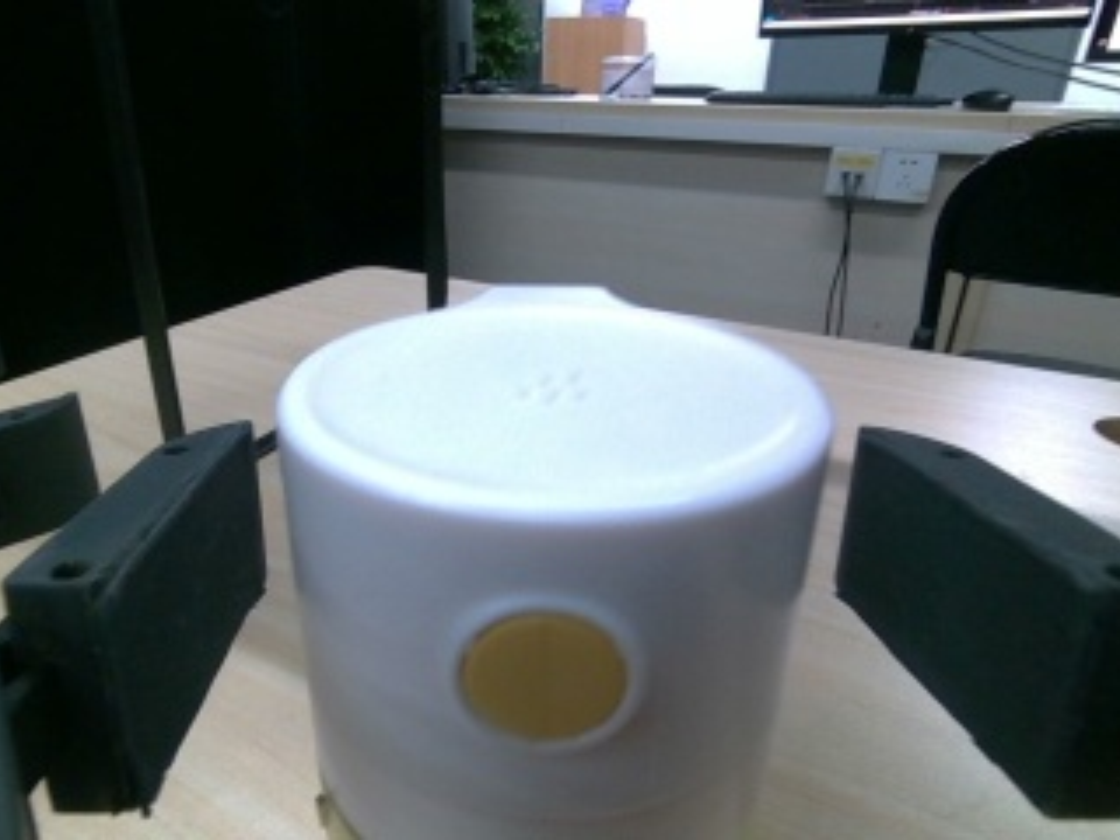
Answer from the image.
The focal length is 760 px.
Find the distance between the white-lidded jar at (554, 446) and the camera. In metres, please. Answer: approx. 0.072 m
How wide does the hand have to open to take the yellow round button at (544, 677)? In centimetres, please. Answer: approx. 1.5 cm
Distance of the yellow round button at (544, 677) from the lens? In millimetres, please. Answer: approx. 69 mm
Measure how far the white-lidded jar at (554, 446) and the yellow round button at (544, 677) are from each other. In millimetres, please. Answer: approx. 21 mm
